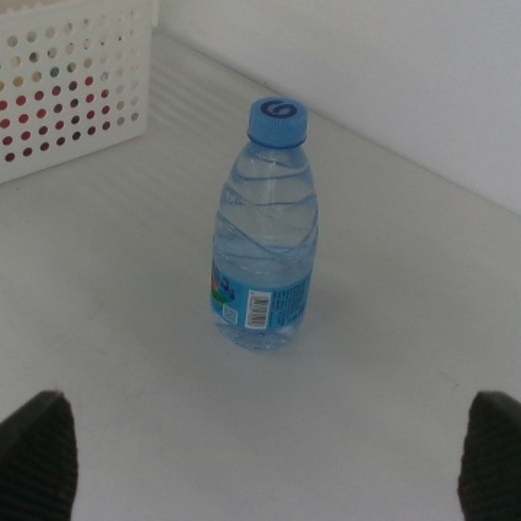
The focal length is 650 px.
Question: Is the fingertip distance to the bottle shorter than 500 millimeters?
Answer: yep

